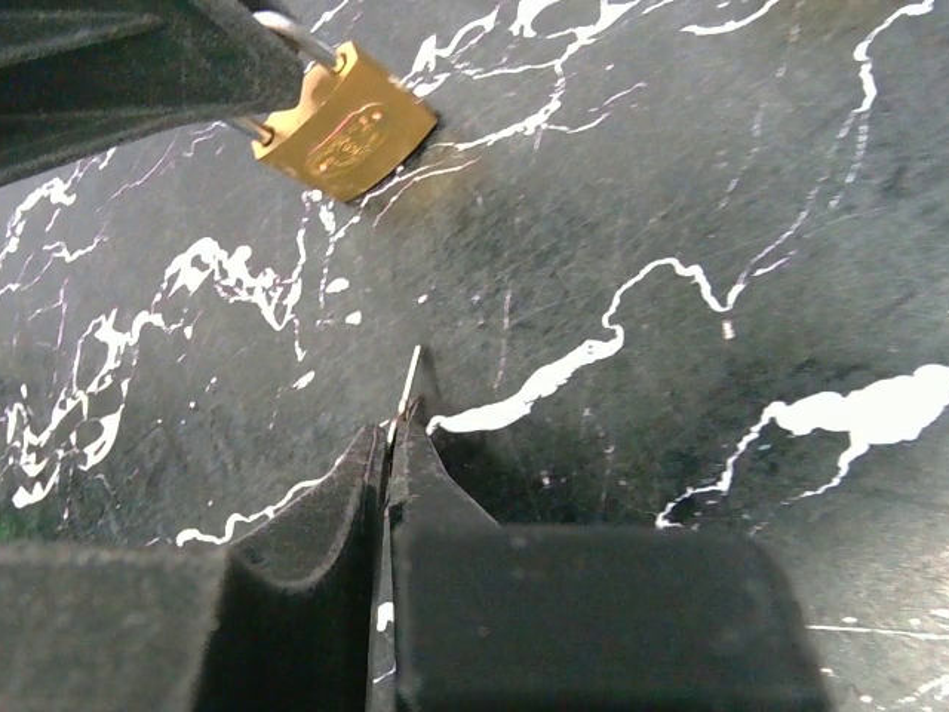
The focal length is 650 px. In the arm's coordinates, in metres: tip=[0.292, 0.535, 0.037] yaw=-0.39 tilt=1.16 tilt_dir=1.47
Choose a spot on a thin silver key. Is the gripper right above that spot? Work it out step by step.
Thin silver key: at (408, 383)
Going straight down, the gripper lands at: (424, 442)
Gap right in the image ≈ -0.004 m
Gap up in the image ≈ 0.015 m
Image right, in the arm's axes = (cos(yaw), sin(yaw)) = (cos(-0.39), sin(-0.39)) = (0.925, -0.380)
Image up, in the arm's axes = (-sin(yaw), cos(yaw)) = (0.380, 0.925)
Move = gap right * image right + gap up * image up = -0.004 * (0.925, -0.380) + 0.015 * (0.380, 0.925) = (0.002, 0.015) m
Goal = tip + move = (0.292, 0.535) + (0.002, 0.015) = (0.294, 0.550) m
Distance to move = sqrt(0.002^2 + 0.015^2) = 0.015 m
Lined up (within 0.02 m)? 0.015 < 0.02, so yes
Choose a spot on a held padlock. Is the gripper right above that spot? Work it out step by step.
Held padlock: at (347, 122)
Going straight down, the gripper lands at: (424, 442)
Gap right in the image ≈ -0.004 m
Gap up in the image ≈ 0.075 m
Image right, in the arm's axes = (cos(yaw), sin(yaw)) = (cos(-0.39), sin(-0.39)) = (0.925, -0.380)
Image up, in the arm's axes = (-sin(yaw), cos(yaw)) = (0.380, 0.925)
Move = gap right * image right + gap up * image up = -0.004 * (0.925, -0.380) + 0.075 * (0.380, 0.925) = (0.025, 0.071) m
Goal = tip + move = (0.292, 0.535) + (0.025, 0.071) = (0.317, 0.606) m
Distance to move = sqrt(0.025^2 + 0.071^2) = 0.075 m
Lined up (within 0.02 m)? 0.075 >= 0.02, so no
